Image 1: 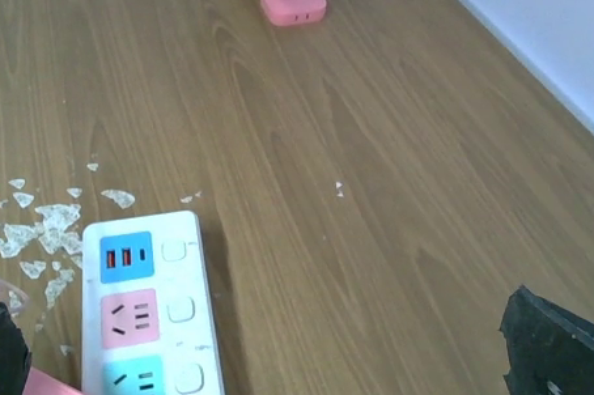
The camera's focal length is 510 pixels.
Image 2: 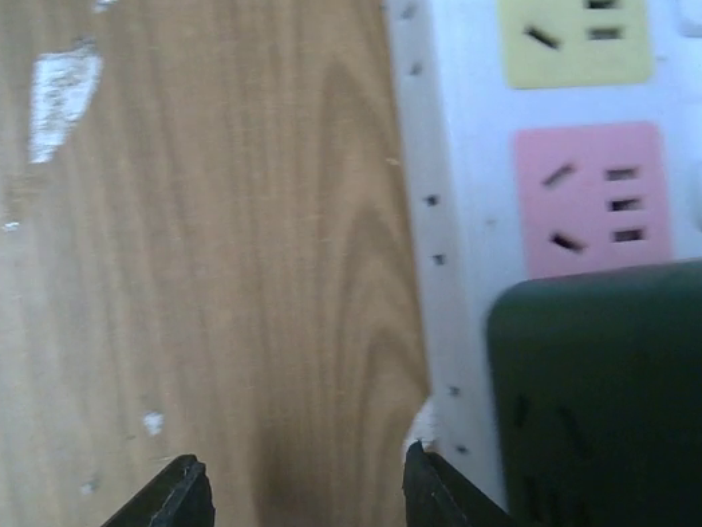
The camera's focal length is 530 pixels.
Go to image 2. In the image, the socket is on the right.
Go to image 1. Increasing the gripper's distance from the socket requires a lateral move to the right.
